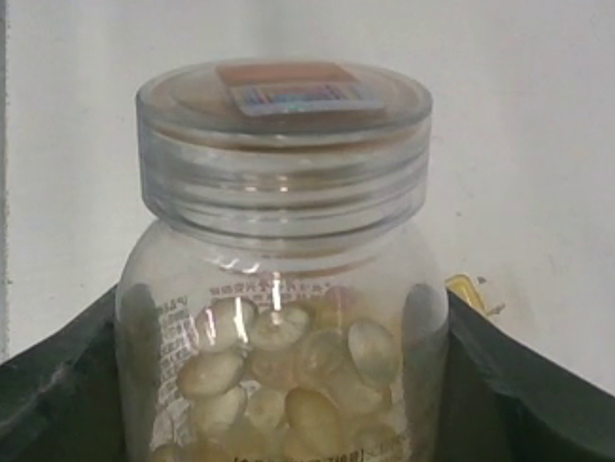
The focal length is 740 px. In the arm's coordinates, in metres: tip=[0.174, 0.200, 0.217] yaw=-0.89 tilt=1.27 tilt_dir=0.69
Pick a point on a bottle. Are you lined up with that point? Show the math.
Bottle: pixel (281, 315)
Spot straight below the gripper: (283, 293)
Gap right in the image ~ 0.001 m
Gap up in the image ~ -0.018 m
Image right, in the arm's axes = (cos(yaw), sin(yaw)) = (cos(-0.89), sin(-0.89)) = (0.629, -0.777)
Image up, in the arm's axes = (-sin(yaw), cos(yaw)) = (0.777, 0.629)
Move = gap right * image right + gap up * image up = 0.001 * (0.629, -0.777) + (-0.018) * (0.777, 0.629) = (-0.013, -0.012) m
Goal = tip + move = (0.174, 0.200) + (-0.013, -0.012) = (0.161, 0.188) m
Distance to move = sqrt((-0.013)**2 + (-0.012)**2) = 0.018 m
Lined up (within 0.02 m)? 0.018 < 0.02, so yes
